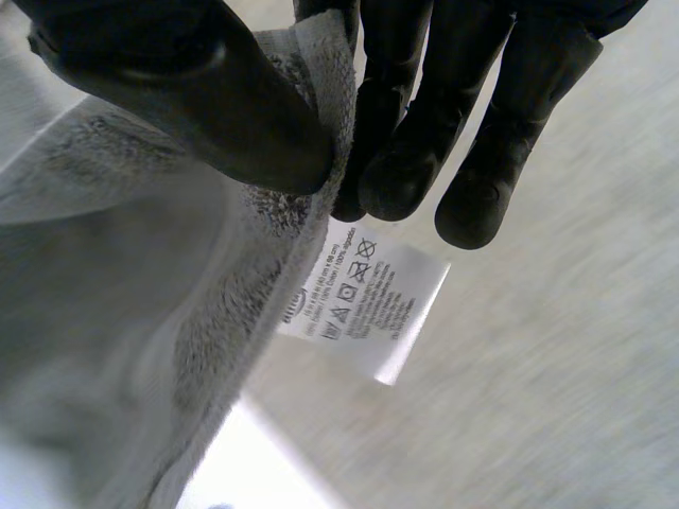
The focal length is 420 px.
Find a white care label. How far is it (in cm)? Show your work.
Pixel: (366, 302)
Edge pixels: (337, 352), (392, 239)
Span in pixels = √((392 - 337)² + (352 - 239)²) = 126 px
Physical span ≈ 18.8 cm
Depth = focal length × physical span / span in pixels = 420 × 18.8 / 126 = 62.7 cm
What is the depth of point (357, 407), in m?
0.617
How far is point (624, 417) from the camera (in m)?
0.542
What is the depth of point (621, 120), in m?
0.554
